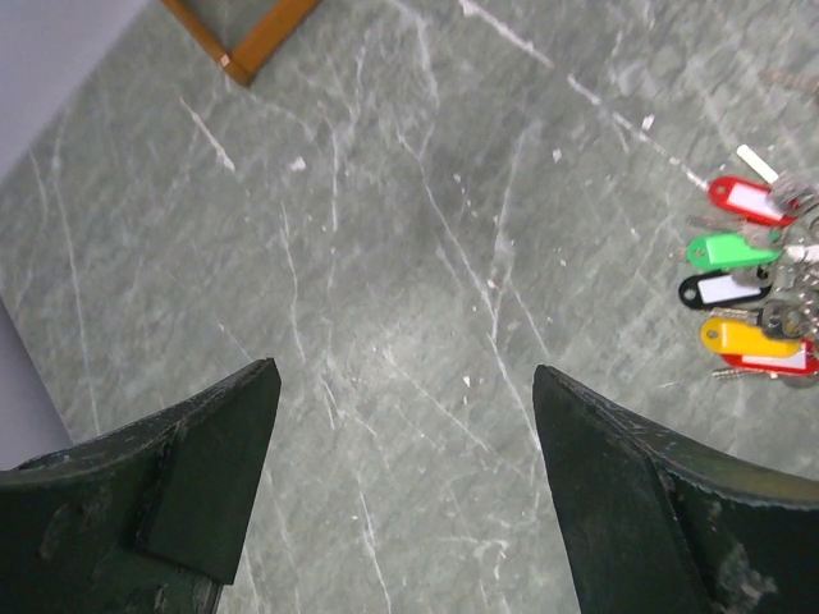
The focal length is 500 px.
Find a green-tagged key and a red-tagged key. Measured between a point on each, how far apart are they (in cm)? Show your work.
Green-tagged key: pixel (712, 252), depth ~ 29.7 cm
Red-tagged key: pixel (735, 195), depth ~ 29.8 cm
Gap in the image plane ~ 3.8 cm
Depth gap = 29.8 - 29.7 = 0.1 cm
Total distance = sqrt(gap in the image plane**2 + depth gap**2) = sqrt(3.8**2 + 0.1**2) = 3.8 cm
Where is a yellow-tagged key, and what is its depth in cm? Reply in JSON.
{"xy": [723, 335], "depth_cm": 28.8}
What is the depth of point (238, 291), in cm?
41.4
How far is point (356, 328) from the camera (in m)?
0.373
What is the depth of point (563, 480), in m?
0.123
